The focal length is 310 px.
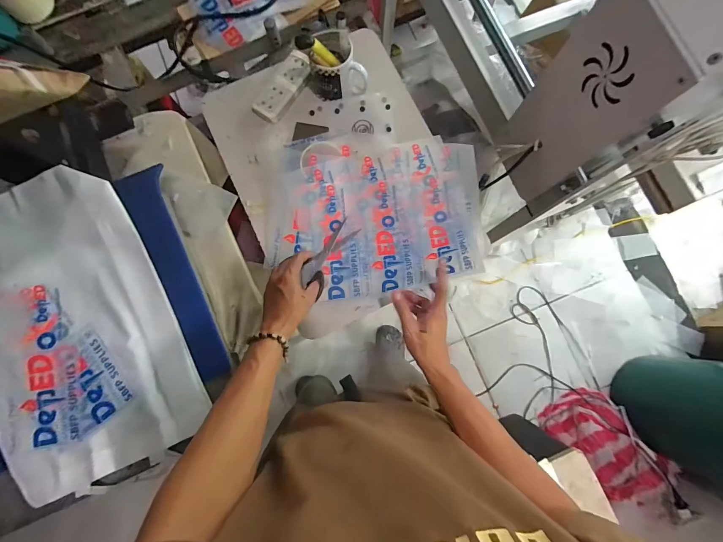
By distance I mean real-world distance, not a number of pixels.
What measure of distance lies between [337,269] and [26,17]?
0.805 metres

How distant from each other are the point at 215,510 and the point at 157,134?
657 mm

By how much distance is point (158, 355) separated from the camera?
0.448 meters

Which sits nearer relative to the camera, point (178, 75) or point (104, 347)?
point (104, 347)

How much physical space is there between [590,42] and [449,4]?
461 millimetres

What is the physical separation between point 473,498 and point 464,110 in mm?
1100

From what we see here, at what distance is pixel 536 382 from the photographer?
1.252 meters

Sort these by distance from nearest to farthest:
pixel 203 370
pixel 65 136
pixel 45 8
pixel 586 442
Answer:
pixel 203 370 < pixel 65 136 < pixel 45 8 < pixel 586 442

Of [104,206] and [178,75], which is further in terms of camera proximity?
[178,75]

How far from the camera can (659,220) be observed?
151.5cm

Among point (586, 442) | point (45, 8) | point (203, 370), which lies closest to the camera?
point (203, 370)

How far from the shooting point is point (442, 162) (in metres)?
0.631

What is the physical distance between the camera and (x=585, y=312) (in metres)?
1.324

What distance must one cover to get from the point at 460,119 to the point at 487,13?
1.369 feet

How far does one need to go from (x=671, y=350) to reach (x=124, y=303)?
1810 mm

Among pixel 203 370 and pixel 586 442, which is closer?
pixel 203 370

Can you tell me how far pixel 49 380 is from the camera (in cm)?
44.4

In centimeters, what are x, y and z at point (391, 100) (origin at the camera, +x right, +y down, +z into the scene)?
(6.1, -34.4, 63.5)

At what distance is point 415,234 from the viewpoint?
1.991ft

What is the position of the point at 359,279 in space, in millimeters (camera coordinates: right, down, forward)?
(-4, 16, 596)

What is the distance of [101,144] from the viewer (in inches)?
23.59

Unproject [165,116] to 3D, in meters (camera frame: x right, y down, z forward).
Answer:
(-0.396, -0.312, 0.636)

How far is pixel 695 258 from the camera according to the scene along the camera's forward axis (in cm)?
146.4
